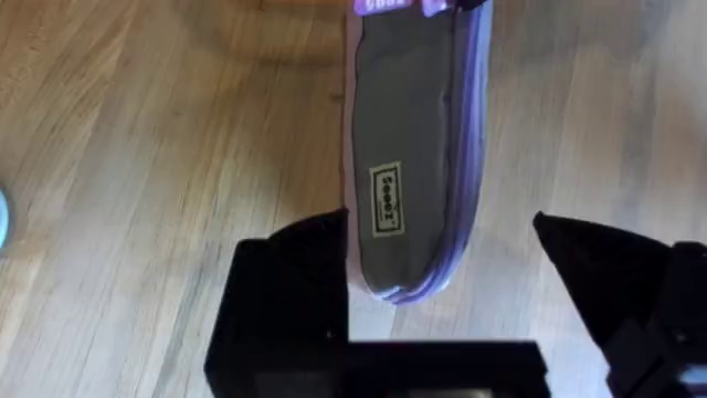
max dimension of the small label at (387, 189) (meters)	0.04
